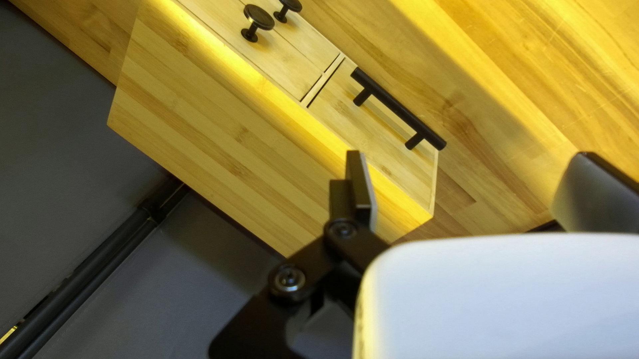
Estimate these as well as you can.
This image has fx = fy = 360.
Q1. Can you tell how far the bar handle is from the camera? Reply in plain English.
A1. 36.4 cm or so.

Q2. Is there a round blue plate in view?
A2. No.

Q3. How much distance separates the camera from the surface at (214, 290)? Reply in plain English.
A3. It's about 54.5 cm away.

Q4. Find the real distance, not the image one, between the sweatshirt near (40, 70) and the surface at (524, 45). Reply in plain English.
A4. This photo doesn't show any sweatshirt.

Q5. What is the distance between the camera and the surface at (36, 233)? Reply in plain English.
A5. It's about 48.4 cm away.

